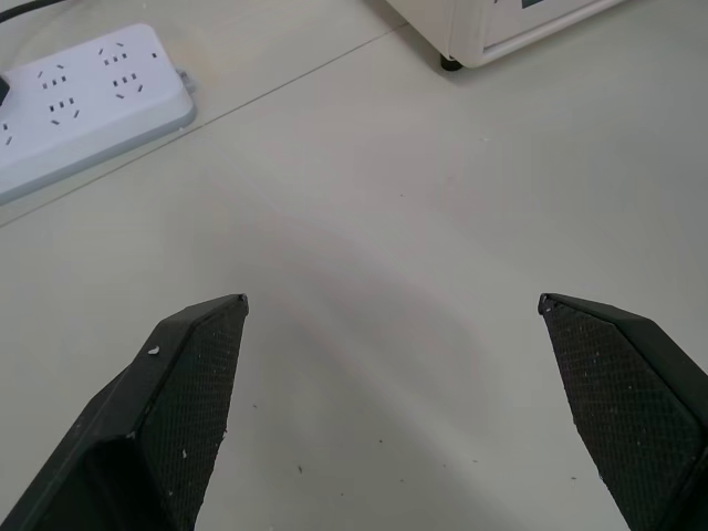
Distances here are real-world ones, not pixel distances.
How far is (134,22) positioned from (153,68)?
101 mm

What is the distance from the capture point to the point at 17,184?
27.4cm

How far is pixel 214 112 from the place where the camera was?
11.56 inches

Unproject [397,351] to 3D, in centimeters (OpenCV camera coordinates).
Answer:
(2.0, 3.8, 19.8)

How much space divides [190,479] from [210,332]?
0.082 feet

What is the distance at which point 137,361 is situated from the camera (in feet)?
0.23

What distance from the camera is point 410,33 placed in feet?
1.03

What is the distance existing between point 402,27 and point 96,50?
21.6 cm

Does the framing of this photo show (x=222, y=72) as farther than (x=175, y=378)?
Yes

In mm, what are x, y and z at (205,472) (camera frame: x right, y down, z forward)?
(-26, 35, 75)

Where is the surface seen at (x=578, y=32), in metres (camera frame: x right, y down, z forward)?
(0.154, -0.163, 0.297)

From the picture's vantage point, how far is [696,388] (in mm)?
62

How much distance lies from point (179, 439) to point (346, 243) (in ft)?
0.57

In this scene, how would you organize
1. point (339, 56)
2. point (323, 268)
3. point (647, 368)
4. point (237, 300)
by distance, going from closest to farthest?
point (647, 368) → point (237, 300) → point (323, 268) → point (339, 56)

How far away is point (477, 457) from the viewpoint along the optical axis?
165mm

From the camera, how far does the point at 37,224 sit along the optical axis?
259 mm

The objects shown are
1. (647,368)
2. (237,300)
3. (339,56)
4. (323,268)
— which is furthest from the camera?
(339,56)

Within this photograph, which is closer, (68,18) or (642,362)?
(642,362)

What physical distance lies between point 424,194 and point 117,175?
0.19 m

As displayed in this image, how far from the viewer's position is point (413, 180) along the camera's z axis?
0.823ft

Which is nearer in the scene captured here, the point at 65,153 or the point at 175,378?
the point at 175,378

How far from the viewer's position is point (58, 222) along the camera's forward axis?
25.8 cm

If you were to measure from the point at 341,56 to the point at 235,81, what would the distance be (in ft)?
0.26
